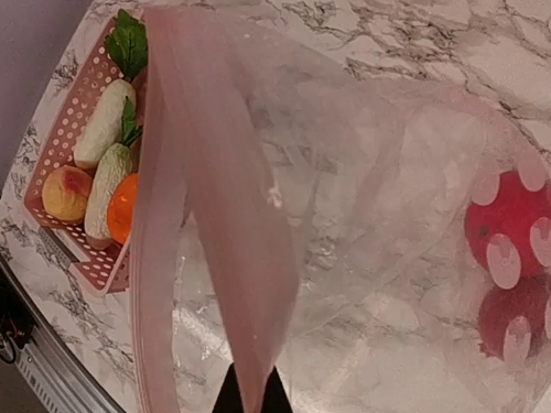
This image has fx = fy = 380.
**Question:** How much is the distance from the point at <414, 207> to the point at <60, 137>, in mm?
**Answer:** about 425 millimeters

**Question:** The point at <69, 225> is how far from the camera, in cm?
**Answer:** about 44.1 centimeters

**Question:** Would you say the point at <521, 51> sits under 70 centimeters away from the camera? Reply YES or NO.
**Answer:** YES

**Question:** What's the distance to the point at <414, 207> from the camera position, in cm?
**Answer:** about 31.3 centimeters

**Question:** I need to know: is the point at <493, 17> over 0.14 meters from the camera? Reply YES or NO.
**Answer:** YES

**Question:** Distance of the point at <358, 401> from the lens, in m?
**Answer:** about 0.322 meters

